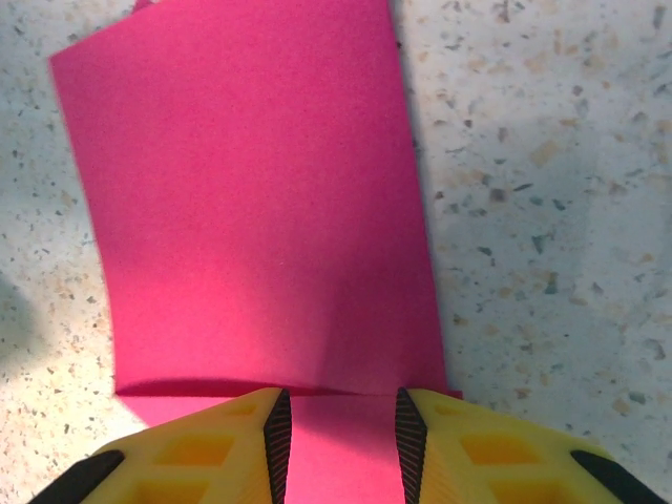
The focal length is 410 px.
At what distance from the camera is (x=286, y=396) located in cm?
8.7

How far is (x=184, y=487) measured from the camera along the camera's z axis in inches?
2.27

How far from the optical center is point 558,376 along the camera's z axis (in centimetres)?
8.5

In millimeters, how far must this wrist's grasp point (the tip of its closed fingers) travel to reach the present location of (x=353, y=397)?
8

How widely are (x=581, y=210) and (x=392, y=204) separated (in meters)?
0.04

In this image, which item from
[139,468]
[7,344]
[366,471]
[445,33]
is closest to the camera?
[139,468]

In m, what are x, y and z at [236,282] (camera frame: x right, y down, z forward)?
(-0.026, 0.007, 0.108)

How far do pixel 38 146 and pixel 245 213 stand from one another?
8.1 cm

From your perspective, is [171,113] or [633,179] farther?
[171,113]

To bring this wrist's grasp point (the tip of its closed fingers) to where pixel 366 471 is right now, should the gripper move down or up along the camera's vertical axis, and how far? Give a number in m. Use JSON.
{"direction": "down", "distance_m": 0.020}

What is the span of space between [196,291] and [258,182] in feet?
0.12

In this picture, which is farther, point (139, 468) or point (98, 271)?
point (98, 271)

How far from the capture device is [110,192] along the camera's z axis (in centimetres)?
12.1

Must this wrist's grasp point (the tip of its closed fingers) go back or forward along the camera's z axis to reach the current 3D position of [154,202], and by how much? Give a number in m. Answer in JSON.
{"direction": "forward", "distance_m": 0.022}

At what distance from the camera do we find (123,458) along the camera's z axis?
6.2 cm

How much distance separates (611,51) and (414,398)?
7.4 centimetres

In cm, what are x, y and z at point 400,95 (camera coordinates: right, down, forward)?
(1.3, -3.4, 8.7)

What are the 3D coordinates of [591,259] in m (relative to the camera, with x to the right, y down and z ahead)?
(0.050, 0.001, 0.080)

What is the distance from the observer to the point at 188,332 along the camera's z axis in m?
0.12

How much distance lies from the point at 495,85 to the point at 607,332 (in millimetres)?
54

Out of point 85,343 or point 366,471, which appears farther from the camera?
point 85,343

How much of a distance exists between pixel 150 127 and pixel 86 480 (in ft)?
0.29

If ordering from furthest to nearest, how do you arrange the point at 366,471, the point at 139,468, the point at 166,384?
the point at 166,384 > the point at 366,471 > the point at 139,468

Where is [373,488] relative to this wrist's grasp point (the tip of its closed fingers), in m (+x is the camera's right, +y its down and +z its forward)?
(0.008, 0.024, 0.010)

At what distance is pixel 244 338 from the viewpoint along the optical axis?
0.11 m

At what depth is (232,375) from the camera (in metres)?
0.11

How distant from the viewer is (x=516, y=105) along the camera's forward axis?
0.08 metres
